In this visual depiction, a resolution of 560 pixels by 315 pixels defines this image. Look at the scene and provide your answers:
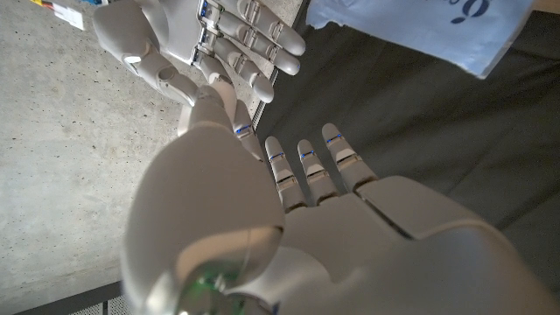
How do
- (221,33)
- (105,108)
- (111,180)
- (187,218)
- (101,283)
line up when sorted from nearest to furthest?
(187,218), (221,33), (105,108), (111,180), (101,283)

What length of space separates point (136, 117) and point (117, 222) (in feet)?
1.632

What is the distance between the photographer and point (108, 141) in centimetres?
67.9

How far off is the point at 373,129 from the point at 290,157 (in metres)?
0.305

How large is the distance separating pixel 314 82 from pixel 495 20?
1.838 feet

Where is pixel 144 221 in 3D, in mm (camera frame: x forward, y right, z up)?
(47, -32, -13)

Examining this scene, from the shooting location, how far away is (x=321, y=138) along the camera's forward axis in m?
0.624

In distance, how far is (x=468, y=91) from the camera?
0.371m

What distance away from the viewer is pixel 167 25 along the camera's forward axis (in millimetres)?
185

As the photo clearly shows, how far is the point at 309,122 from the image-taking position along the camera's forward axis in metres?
0.659

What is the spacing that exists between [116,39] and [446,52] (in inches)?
9.20

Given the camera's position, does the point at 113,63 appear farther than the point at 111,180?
No

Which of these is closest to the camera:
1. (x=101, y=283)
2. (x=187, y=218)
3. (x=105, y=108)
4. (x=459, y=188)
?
(x=187, y=218)

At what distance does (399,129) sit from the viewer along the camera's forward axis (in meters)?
0.460

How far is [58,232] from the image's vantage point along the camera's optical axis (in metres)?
0.763

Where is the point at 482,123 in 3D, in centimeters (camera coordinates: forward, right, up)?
(35.9, 38.2, 6.6)

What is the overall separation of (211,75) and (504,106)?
48.4 cm

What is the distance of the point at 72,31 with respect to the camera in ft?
1.626

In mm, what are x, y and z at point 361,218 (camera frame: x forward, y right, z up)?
(65, 29, -17)

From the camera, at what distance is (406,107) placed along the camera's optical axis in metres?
0.448

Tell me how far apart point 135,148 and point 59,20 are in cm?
37.8

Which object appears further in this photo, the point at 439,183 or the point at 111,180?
the point at 111,180

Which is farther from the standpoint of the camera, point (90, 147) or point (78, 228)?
point (78, 228)
